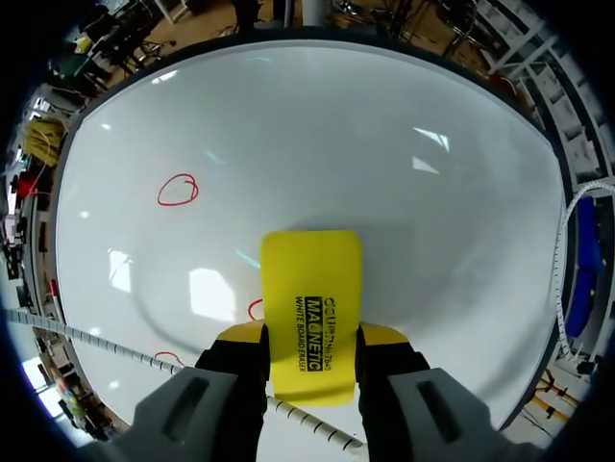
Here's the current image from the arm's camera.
Q1. How far away does the eraser at (x=312, y=312) sit from the point where this was shot? [inches]
A1. ~3.4 in

Q2. How far from the camera would you say the point at (x=411, y=114) is? [inches]
A2. ~4.8 in

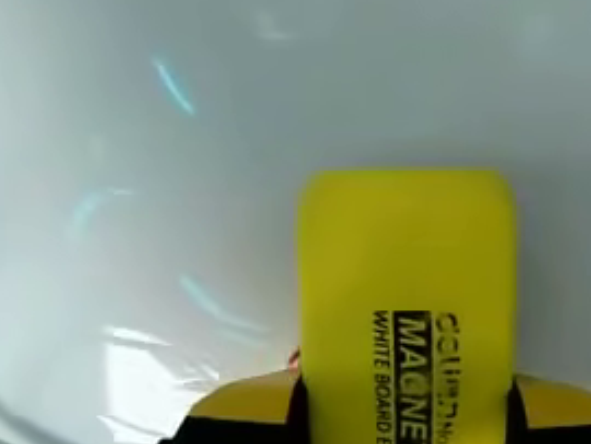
Q3. How far away does the white board at (x=134, y=149) sit from the point where this was shot? [inches]
A3. ~5.6 in

Q4. How far from the camera would you say the eraser at (x=406, y=370) is? [inches]
A4. ~3.5 in

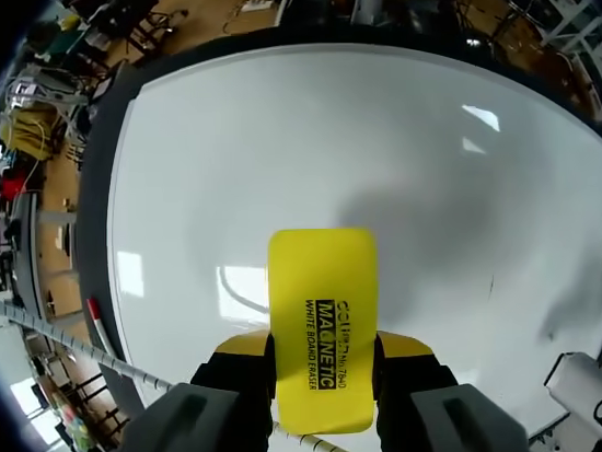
Q5. How far away does the yellow eraser at (x=323, y=304) sit from the point where this was shot? [inches]
A5. ~3.5 in

Q6. How far from the camera would you say the point at (x=262, y=148) is? [inches]
A6. ~7.7 in

